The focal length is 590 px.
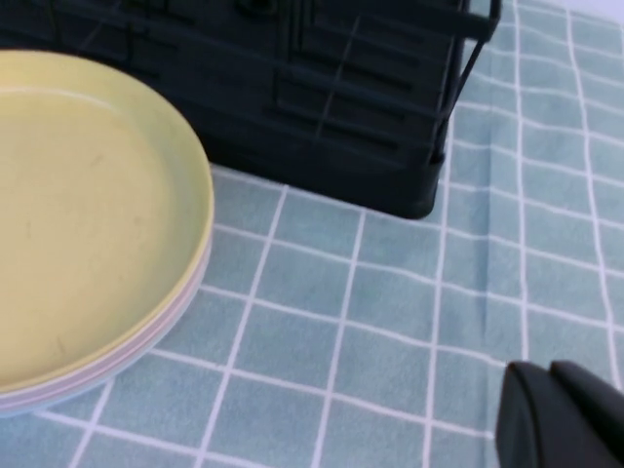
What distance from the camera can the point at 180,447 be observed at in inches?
9.91

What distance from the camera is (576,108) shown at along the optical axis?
0.437 meters

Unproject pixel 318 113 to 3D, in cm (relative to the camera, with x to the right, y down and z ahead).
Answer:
(0.9, -8.0, 37.1)

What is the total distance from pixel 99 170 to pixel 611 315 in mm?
287

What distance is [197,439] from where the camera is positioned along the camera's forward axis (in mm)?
255

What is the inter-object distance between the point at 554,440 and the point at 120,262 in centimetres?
22.9

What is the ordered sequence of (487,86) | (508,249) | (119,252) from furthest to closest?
(487,86) → (508,249) → (119,252)

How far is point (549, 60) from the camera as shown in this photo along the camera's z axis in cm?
47.1

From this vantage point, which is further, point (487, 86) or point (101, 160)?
point (487, 86)

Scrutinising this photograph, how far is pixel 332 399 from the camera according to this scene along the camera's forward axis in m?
0.274

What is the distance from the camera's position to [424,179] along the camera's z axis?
0.329 meters

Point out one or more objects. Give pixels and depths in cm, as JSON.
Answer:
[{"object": "plate", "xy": [77, 214], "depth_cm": 29.3}]

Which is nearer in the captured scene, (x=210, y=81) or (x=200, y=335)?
(x=200, y=335)

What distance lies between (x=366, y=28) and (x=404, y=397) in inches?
11.08

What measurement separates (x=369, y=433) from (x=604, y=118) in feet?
1.019

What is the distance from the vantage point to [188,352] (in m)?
0.277

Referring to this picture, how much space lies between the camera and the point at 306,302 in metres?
0.302

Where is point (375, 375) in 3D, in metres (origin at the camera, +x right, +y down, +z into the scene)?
(0.034, 0.065, 0.284)
